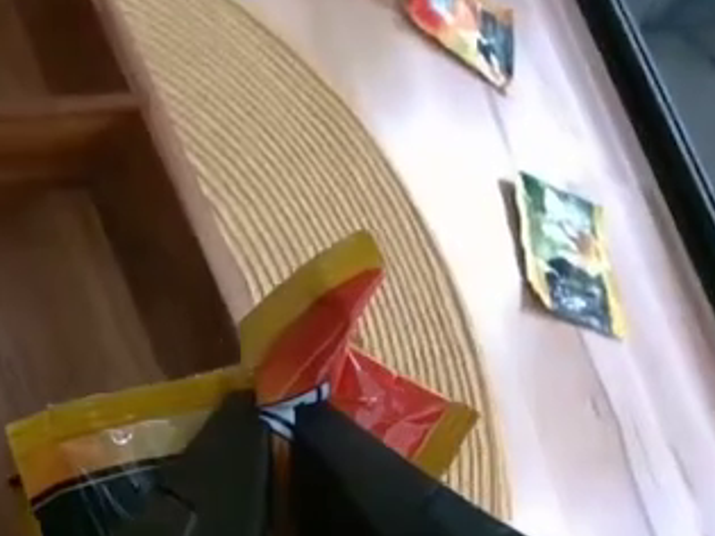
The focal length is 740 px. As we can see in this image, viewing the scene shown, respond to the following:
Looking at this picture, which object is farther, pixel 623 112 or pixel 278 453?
pixel 623 112

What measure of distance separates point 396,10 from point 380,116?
8.2 cm

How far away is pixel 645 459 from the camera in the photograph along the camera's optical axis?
1.135ft

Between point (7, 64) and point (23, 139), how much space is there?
5.0cm

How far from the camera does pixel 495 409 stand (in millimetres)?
299

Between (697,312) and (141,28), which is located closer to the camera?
(141,28)

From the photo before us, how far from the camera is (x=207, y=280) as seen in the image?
0.191 m

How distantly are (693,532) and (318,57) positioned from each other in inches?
10.31

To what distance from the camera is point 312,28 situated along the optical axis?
33.9 cm

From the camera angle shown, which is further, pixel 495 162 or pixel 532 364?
pixel 495 162

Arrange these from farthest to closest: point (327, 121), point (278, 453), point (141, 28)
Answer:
point (327, 121) → point (141, 28) → point (278, 453)

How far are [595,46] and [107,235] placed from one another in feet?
1.327

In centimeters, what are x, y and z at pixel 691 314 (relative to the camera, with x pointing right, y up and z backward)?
(17.6, -2.6, -43.5)

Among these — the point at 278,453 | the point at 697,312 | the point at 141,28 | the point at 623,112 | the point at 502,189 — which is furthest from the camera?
the point at 623,112

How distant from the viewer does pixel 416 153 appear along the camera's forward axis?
344 millimetres

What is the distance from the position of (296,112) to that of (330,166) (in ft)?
0.087

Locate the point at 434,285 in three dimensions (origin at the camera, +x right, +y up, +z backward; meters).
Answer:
(0.029, -0.007, -0.308)

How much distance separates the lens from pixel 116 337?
0.206 metres

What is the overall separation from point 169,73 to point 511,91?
21.9 centimetres

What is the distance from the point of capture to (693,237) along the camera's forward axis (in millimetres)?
468

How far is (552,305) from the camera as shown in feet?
1.157

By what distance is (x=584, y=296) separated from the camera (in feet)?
1.220

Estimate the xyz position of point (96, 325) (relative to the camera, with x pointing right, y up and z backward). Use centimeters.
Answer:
(-7.5, -1.6, -20.3)
